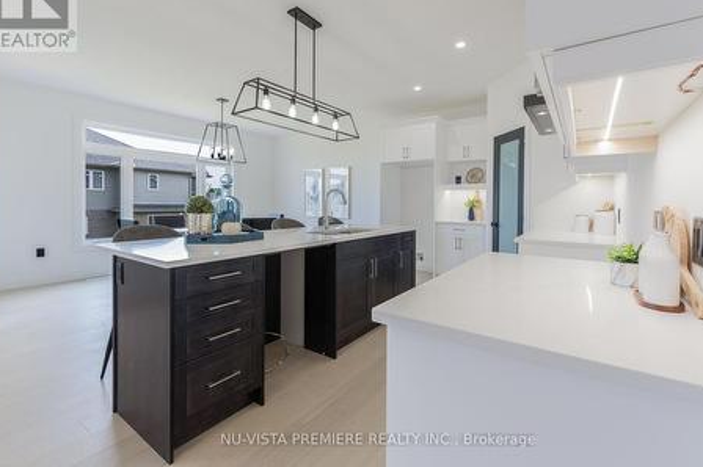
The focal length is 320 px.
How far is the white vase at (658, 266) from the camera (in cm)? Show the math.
Edges: (659, 209), (658, 309)
Real span ≈ 27.9 cm
Apparent span = √((659 − 658)² + (309 − 209)²) = 100 px
Distance from the camera = focal length × real span ÷ apparent span = 320 × 27.9 ÷ 100 = 89.3 cm
